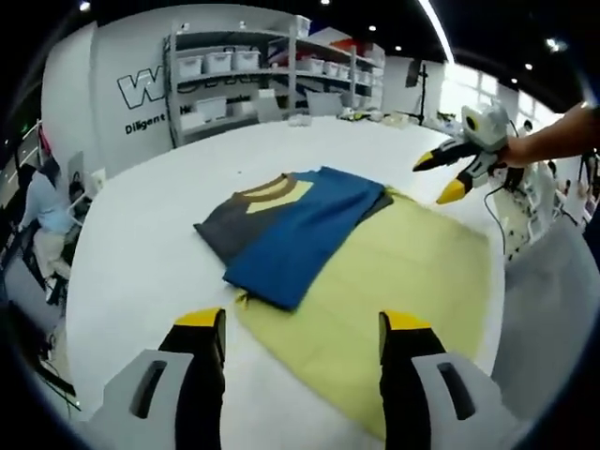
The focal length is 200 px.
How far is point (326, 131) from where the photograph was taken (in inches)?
33.68

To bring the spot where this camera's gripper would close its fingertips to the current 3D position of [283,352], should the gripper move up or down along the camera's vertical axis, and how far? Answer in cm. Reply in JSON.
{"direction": "down", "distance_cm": 6.4}

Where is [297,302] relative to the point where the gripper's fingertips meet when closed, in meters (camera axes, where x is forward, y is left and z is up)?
(0.062, 0.003, -0.027)

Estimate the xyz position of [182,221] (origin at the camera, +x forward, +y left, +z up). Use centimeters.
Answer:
(30.3, 21.3, 0.4)

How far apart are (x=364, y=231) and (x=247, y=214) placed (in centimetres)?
18.3

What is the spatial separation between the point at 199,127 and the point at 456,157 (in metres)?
2.060

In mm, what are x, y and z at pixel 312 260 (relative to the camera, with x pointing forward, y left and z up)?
(236, -11, -43)

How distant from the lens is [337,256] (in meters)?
0.245

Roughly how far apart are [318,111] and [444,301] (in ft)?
5.196

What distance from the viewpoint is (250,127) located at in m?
0.996

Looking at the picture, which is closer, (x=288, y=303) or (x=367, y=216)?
(x=288, y=303)

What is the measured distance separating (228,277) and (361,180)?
30.2 centimetres

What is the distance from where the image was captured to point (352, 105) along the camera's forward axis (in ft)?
10.601

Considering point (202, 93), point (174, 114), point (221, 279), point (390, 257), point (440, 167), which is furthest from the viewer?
point (202, 93)

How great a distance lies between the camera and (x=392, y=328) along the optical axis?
0.280 ft

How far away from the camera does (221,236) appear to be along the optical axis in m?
0.261

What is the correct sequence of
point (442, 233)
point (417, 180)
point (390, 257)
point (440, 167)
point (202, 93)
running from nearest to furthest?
point (390, 257) < point (442, 233) < point (417, 180) < point (440, 167) < point (202, 93)

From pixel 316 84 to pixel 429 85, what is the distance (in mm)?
3537

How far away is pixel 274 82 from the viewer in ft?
8.093

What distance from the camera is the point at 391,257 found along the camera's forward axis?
9.49 inches

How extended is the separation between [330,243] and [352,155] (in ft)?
1.324

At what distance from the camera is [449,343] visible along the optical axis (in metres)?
0.137

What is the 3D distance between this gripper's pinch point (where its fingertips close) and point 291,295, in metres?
0.071

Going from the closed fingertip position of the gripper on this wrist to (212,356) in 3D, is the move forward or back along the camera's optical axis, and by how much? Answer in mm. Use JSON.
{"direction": "back", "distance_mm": 57}

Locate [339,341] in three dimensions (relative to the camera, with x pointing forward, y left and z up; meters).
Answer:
(0.158, -0.033, -0.108)

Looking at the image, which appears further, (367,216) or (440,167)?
(440,167)

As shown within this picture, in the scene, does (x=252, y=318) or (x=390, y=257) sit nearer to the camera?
(x=252, y=318)
